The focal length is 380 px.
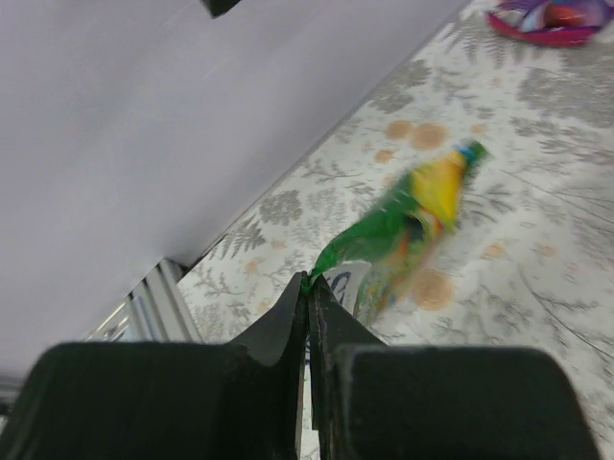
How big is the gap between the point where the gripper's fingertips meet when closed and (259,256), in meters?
0.325

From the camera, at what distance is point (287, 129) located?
512 millimetres

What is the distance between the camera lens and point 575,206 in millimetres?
326

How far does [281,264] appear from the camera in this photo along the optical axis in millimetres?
447

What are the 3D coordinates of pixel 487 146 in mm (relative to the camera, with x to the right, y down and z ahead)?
(184, -92, 387)

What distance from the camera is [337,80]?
500 mm

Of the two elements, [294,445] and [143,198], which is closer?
[294,445]

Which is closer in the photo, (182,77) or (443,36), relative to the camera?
(182,77)

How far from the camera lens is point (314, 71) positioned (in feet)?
1.569

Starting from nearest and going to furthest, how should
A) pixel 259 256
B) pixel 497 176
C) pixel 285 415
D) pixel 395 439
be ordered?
pixel 395 439, pixel 285 415, pixel 497 176, pixel 259 256

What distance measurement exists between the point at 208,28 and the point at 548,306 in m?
0.418

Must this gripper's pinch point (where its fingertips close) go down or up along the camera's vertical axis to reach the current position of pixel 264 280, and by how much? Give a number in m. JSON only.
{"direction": "down", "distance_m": 0.036}

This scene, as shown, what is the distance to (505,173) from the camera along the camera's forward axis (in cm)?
36.7

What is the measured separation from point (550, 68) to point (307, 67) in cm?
27.2

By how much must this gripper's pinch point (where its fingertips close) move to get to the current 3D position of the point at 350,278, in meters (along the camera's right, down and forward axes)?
(0.018, 0.000, 0.013)

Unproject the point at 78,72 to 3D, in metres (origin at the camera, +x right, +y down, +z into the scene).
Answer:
(-0.224, -0.156, 0.358)

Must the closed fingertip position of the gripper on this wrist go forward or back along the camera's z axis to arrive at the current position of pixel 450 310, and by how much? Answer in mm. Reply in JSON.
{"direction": "forward", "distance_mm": 188}

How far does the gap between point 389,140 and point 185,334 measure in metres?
0.347

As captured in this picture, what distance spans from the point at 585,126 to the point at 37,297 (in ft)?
2.146

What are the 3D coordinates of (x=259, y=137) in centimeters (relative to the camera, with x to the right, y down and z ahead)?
(-6.8, -12.9, 50.1)

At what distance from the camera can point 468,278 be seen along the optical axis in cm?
34.2

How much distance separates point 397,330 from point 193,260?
1.125ft

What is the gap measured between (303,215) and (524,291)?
0.252 meters

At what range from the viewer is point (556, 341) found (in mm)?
291

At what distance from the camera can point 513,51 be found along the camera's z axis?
0.423 m

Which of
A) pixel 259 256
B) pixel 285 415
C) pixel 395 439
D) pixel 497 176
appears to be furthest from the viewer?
pixel 259 256
